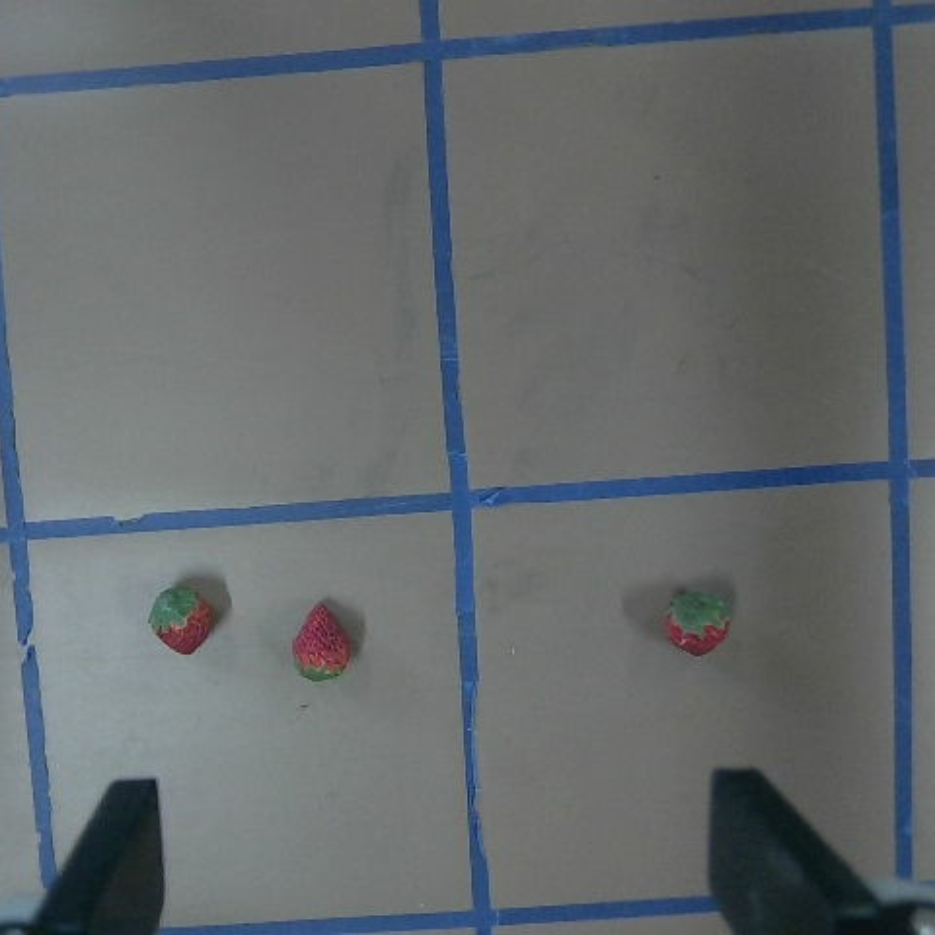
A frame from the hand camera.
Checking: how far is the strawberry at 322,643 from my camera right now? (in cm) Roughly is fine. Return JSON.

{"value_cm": 47}

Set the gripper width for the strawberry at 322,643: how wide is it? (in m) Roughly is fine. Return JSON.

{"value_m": 0.03}

